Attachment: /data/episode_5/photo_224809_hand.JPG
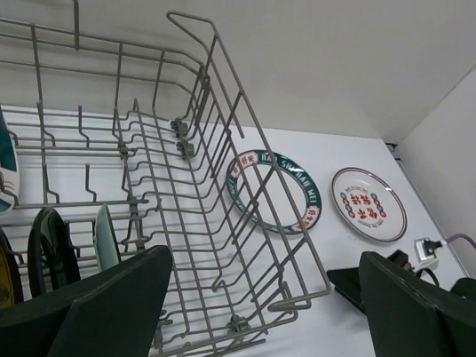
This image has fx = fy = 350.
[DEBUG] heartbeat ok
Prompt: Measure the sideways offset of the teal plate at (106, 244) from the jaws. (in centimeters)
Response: left 15.4

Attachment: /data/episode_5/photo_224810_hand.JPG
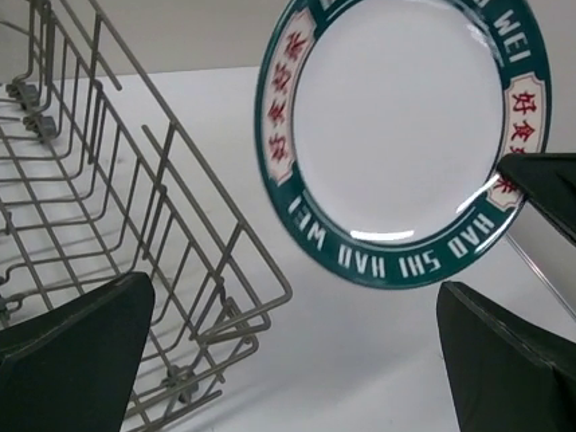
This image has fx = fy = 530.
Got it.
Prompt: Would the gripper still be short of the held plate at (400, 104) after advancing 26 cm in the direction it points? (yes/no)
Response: no

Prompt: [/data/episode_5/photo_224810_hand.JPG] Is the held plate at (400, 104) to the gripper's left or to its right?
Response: right

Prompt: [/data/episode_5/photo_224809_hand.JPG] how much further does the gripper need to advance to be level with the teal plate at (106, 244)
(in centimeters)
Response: 10.2

